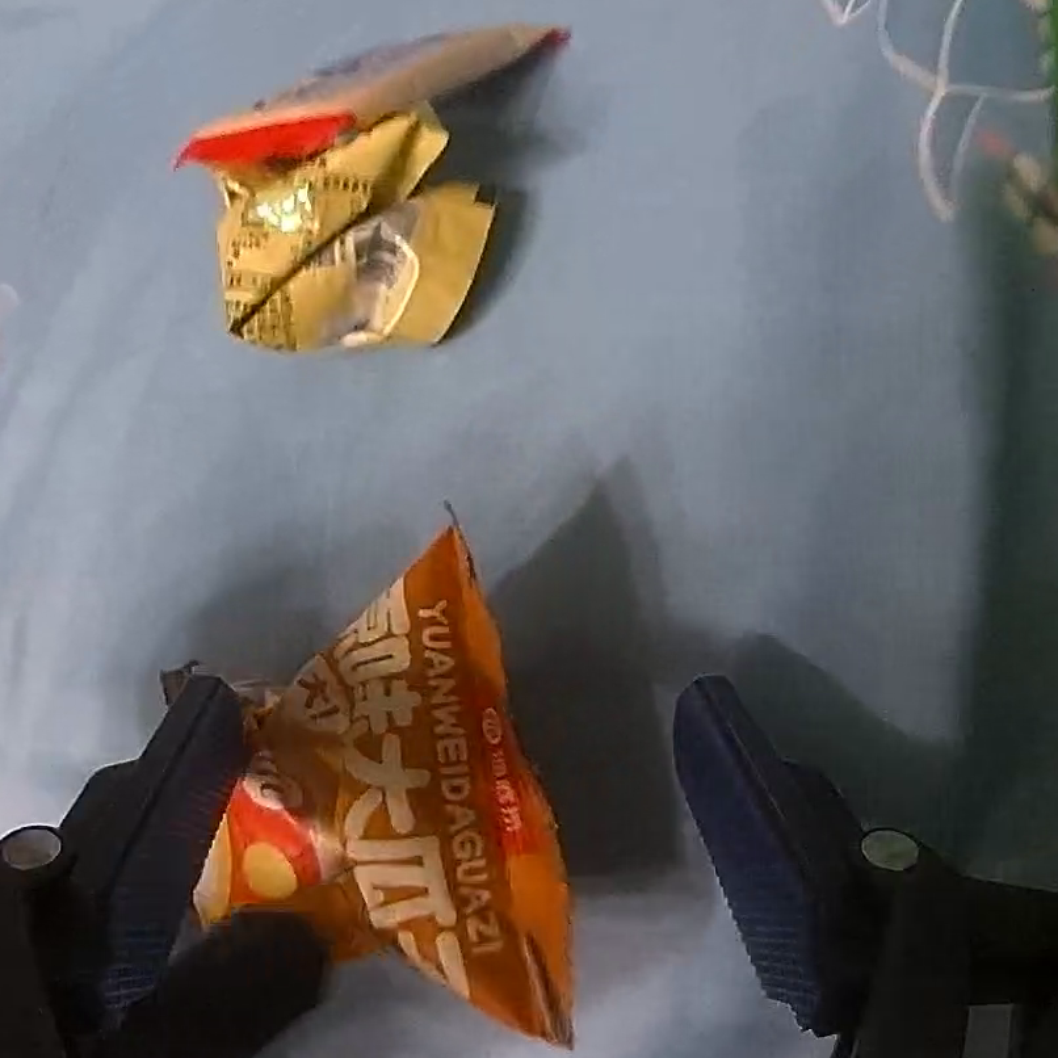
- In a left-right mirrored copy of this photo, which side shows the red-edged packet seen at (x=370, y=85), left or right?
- right
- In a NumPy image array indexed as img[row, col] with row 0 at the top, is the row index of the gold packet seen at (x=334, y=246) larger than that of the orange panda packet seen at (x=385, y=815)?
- no
